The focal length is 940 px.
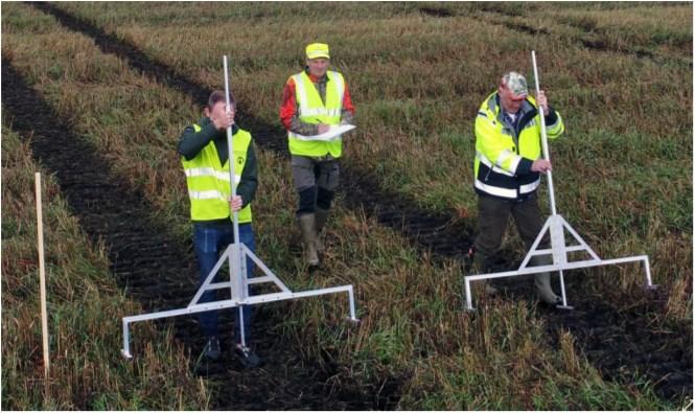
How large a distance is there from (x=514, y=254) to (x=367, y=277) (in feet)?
4.54

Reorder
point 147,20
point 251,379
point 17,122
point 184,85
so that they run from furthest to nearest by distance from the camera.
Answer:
point 147,20 > point 184,85 > point 17,122 > point 251,379

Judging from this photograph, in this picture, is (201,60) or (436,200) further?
(201,60)

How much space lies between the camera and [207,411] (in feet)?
16.2

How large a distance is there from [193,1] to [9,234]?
65.3 feet

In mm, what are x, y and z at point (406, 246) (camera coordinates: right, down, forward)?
(470, 319, 7582)

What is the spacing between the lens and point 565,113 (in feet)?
40.0

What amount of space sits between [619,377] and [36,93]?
38.3 feet

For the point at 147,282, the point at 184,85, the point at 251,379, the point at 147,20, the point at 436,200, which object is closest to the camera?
the point at 251,379

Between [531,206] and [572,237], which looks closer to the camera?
[531,206]

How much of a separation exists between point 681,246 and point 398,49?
11.3 metres

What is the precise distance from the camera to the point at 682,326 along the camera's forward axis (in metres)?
5.97

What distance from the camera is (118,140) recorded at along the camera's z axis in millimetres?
11281

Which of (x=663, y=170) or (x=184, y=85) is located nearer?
(x=663, y=170)

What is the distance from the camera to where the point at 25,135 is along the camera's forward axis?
1215 cm

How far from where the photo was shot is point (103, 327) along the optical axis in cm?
586

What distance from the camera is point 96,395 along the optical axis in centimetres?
515

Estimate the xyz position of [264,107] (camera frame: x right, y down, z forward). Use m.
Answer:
(-1.17, -1.41, 13.39)

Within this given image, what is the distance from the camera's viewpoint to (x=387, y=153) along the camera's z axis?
34.4 ft

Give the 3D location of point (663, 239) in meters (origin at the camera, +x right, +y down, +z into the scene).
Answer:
(2.43, 0.26, 7.25)

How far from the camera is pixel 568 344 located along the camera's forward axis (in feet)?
17.8

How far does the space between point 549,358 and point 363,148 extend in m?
5.55

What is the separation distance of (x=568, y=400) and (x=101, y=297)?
332cm
